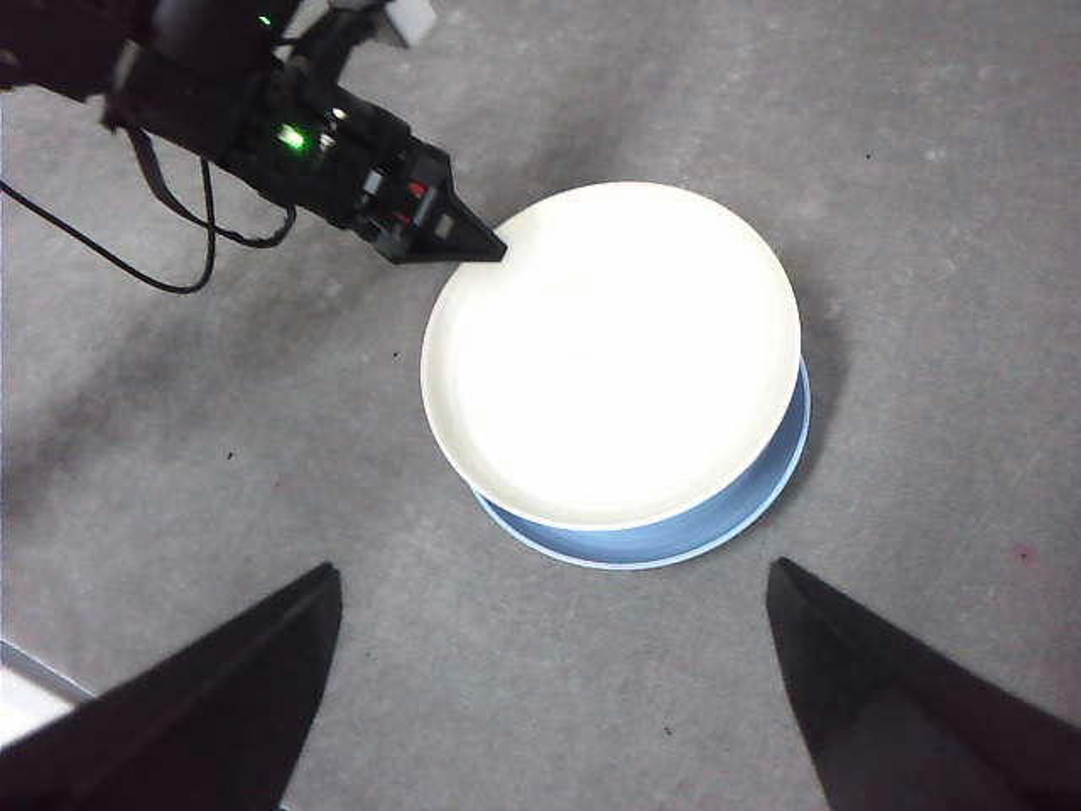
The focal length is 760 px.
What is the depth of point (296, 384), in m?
0.50
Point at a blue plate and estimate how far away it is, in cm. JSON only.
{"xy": [744, 490], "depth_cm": 39.4}
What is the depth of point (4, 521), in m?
0.50
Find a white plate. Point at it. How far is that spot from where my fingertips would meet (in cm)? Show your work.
Where the fingertips would meet: at (560, 586), depth ≈ 12.3 cm
White plate: at (612, 348), depth ≈ 42.2 cm
Ahead = object depth − fingertip depth = 42.2 − 12.3 = 29.9 cm
Right of the fingertips ≈ 3.1 cm
Down from the fingertips ≈ -6.0 cm
Distance = √(ahead² + right² + down²) = √(29.9² + 3.1² + (-6.0)²) = 30.7 cm
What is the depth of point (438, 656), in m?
0.40
